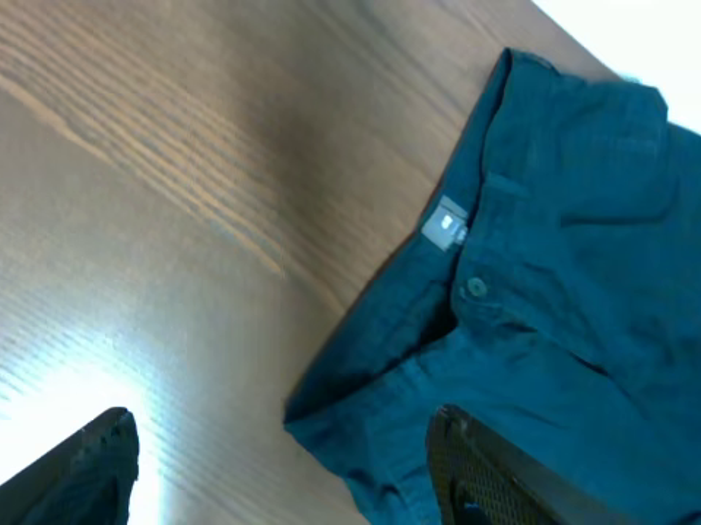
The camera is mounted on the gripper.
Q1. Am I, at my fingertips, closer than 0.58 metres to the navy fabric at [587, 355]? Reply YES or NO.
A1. YES

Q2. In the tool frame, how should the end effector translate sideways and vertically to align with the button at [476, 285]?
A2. 0.167 metres right, then 0.126 metres down

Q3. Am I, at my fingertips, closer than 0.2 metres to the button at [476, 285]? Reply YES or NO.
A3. NO

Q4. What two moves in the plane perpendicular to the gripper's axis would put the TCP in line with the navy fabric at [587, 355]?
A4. 0.278 metres right, then 0.193 metres down

